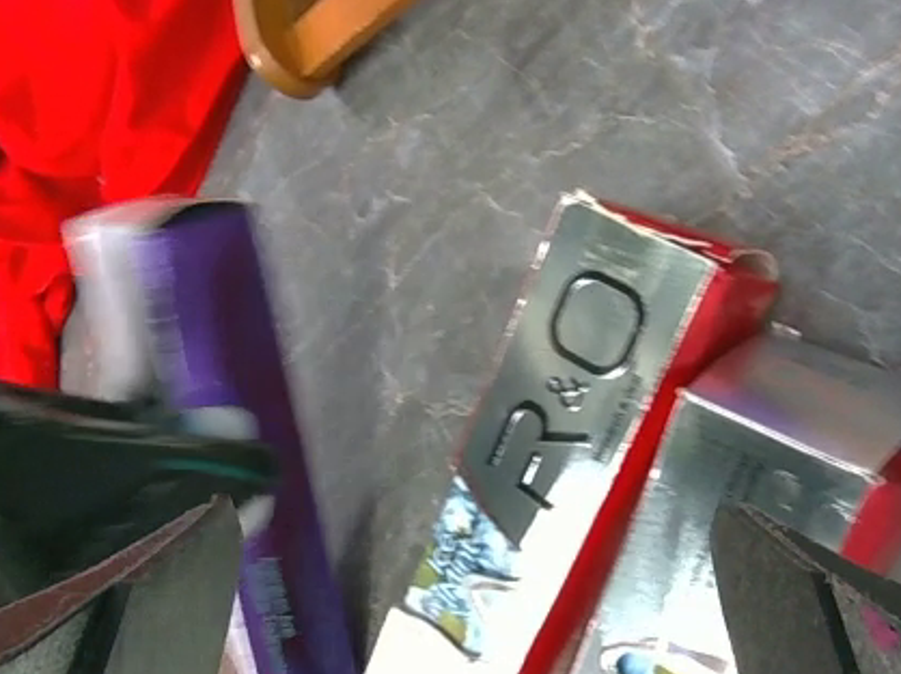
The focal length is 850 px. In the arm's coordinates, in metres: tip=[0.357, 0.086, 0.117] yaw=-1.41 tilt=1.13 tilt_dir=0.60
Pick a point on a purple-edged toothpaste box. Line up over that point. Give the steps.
Purple-edged toothpaste box: at (171, 270)
Spot straight below the gripper: (660, 514)
Error right in the image: about -0.119 m
Error up in the image: about 0.068 m
Image right, in the arm's axes = (cos(yaw), sin(yaw)) = (cos(-1.41), sin(-1.41)) = (0.160, -0.987)
Image up, in the arm's axes = (-sin(yaw), cos(yaw)) = (0.987, 0.160)
Move = error right * image right + error up * image up = -0.119 * (0.160, -0.987) + 0.068 * (0.987, 0.160) = (0.048, 0.128) m
Goal = tip + move = (0.357, 0.086) + (0.048, 0.128) = (0.405, 0.214) m
Distance to move = sqrt(0.048^2 + 0.128^2) = 0.137 m
Lined up before the move (within 0.02 m)? 0.137 >= 0.02, so no
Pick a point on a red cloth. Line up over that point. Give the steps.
Red cloth: at (54, 76)
Spot straight below the gripper: (660, 514)
Error right in the image: about -0.329 m
Error up in the image: about 0.213 m
Image right, in the arm's axes = (cos(yaw), sin(yaw)) = (cos(-1.41), sin(-1.41)) = (0.160, -0.987)
Image up, in the arm's axes = (-sin(yaw), cos(yaw)) = (0.987, 0.160)
Move = error right * image right + error up * image up = -0.329 * (0.160, -0.987) + 0.213 * (0.987, 0.160) = (0.158, 0.359) m
Goal = tip + move = (0.357, 0.086) + (0.158, 0.359) = (0.515, 0.445) m
Distance to move = sqrt(0.158^2 + 0.359^2) = 0.392 m
Lined up before the move (within 0.02 m)? 0.392 >= 0.02, so no
